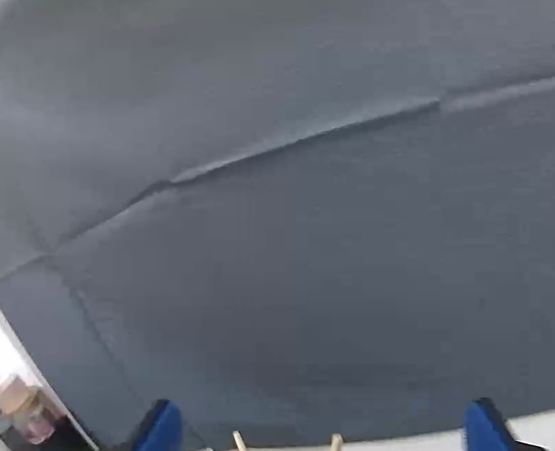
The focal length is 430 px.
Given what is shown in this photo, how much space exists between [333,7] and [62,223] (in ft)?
1.042

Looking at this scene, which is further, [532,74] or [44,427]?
[44,427]

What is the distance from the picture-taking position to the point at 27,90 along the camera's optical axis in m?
0.353

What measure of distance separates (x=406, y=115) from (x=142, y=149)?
0.205 metres

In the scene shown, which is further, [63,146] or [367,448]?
[367,448]

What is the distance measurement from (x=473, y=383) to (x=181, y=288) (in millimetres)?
279

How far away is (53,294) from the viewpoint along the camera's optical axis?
445 mm

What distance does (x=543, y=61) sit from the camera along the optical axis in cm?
22.8

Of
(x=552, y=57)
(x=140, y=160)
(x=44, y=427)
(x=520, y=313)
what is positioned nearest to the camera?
(x=552, y=57)

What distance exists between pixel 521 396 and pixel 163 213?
14.26 inches

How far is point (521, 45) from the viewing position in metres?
0.230

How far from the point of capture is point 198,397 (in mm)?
436

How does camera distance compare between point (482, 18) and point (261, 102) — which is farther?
point (261, 102)

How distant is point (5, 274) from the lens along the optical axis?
46.6 centimetres

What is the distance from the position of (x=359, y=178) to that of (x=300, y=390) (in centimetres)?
21.7

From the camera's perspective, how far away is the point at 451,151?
0.270 m

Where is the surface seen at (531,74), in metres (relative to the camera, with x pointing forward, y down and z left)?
(0.234, -0.107, -0.162)

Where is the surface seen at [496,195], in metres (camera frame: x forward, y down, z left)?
(0.271, -0.025, -0.151)

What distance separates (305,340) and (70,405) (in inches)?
16.15

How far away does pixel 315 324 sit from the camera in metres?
0.354

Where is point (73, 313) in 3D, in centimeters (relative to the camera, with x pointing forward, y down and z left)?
(44.6, 9.3, 23.6)

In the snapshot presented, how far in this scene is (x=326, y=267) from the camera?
33.0cm

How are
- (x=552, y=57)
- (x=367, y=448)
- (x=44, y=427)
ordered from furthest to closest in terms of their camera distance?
(x=44, y=427)
(x=367, y=448)
(x=552, y=57)
